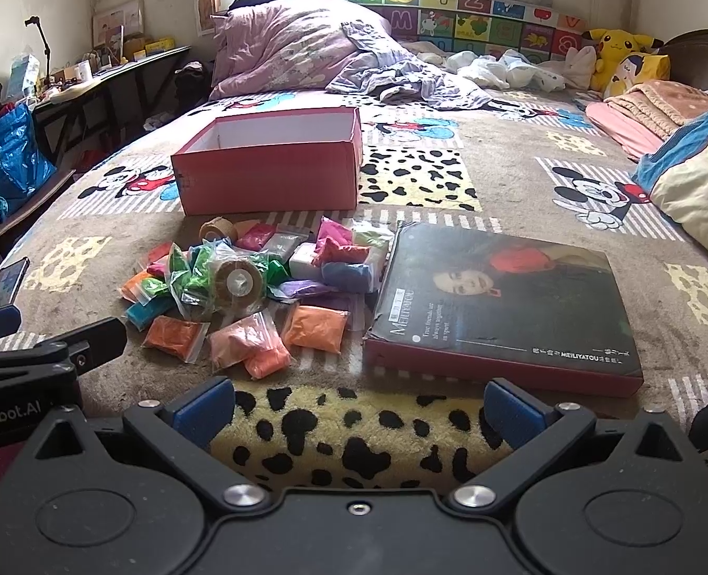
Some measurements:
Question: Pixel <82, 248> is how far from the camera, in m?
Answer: 0.527 meters.

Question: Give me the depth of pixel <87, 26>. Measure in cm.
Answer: 148.8 centimeters.

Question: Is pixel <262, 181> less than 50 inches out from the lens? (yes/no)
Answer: Yes.

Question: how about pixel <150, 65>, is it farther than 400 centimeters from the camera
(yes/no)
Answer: No.

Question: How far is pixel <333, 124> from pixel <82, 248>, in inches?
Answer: 19.4 inches.

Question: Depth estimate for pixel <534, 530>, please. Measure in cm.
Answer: 4.4 centimeters.

